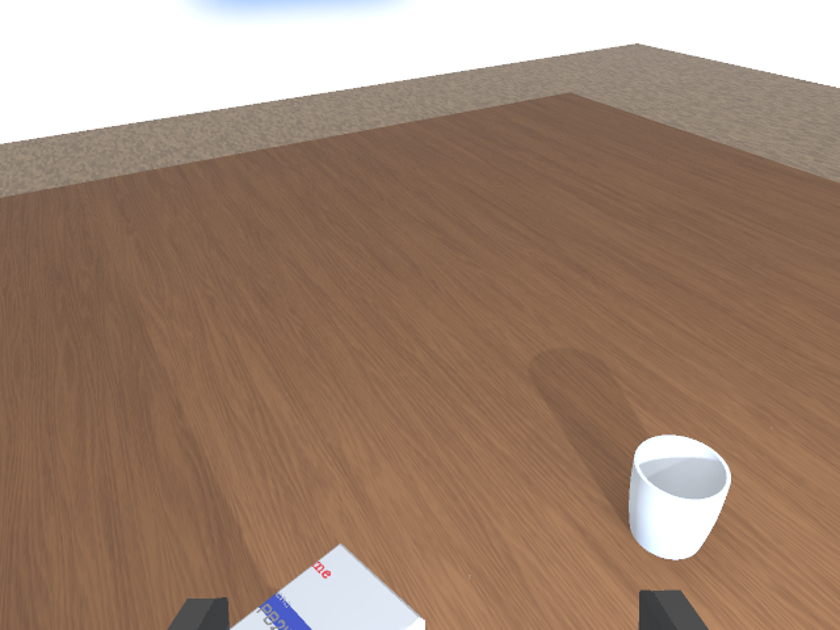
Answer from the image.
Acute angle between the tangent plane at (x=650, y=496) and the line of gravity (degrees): 0°
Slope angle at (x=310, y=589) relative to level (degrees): 0°
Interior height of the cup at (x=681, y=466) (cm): 5.4 cm
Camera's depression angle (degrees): 33°
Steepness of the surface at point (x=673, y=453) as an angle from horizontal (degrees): 88°
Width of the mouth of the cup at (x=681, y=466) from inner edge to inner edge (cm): 5.3 cm
